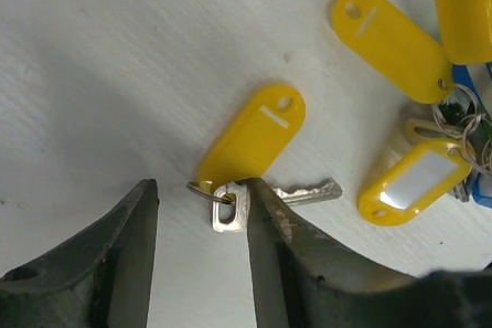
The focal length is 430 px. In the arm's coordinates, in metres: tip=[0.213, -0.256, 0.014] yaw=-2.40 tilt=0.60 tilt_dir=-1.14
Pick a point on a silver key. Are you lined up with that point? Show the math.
Silver key: at (328, 190)
Where the gripper would land if lowered vertically: (198, 183)
Error right in the image ≈ 0.051 m
Error up in the image ≈ -0.010 m
Image right, in the arm's axes = (cos(yaw), sin(yaw)) = (cos(-2.40), sin(-2.40)) = (-0.737, -0.675)
Image up, in the arm's axes = (-sin(yaw), cos(yaw)) = (0.675, -0.737)
Move = error right × image right + error up × image up = 0.051 × (-0.737, -0.675) + (-0.010) × (0.675, -0.737) = (-0.044, -0.027) m
New position = tip + move = (0.213, -0.256) + (-0.044, -0.027) = (0.169, -0.283) m
Length of the move = √((-0.044)² + (-0.027)²) = 0.052 m
Lined up (within 0.02 m)? 0.052 ≥ 0.02, so no
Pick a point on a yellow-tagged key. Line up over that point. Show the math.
Yellow-tagged key: at (434, 168)
Where the gripper would land if lowered vertically: (198, 183)
Error right in the image ≈ 0.082 m
Error up in the image ≈ 0.004 m
Image right, in the arm's axes = (cos(yaw), sin(yaw)) = (cos(-2.40), sin(-2.40)) = (-0.737, -0.675)
Image up, in the arm's axes = (-sin(yaw), cos(yaw)) = (0.675, -0.737)
Move = error right × image right + error up × image up = 0.082 × (-0.737, -0.675) + 0.004 × (0.675, -0.737) = (-0.058, -0.058) m
New position = tip + move = (0.213, -0.256) + (-0.058, -0.058) = (0.155, -0.314) m
Length of the move = √((-0.058)² + (-0.058)²) = 0.082 m
Lined up before moving (within 0.02 m)? 0.082 ≥ 0.02, so no
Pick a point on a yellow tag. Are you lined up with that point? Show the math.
Yellow tag: at (380, 33)
Where the gripper would land if lowered vertically: (198, 183)
Error right in the image ≈ 0.058 m
Error up in the image ≈ 0.050 m
Image right, in the arm's axes = (cos(yaw), sin(yaw)) = (cos(-2.40), sin(-2.40)) = (-0.737, -0.675)
Image up, in the arm's axes = (-sin(yaw), cos(yaw)) = (0.675, -0.737)
Move = error right × image right + error up × image up = 0.058 × (-0.737, -0.675) + 0.050 × (0.675, -0.737) = (-0.009, -0.076) m
New position = tip + move = (0.213, -0.256) + (-0.009, -0.076) = (0.204, -0.332) m
Length of the move = √((-0.009)² + (-0.076)²) = 0.077 m
Lined up (within 0.02 m)? 0.077 ≥ 0.02, so no
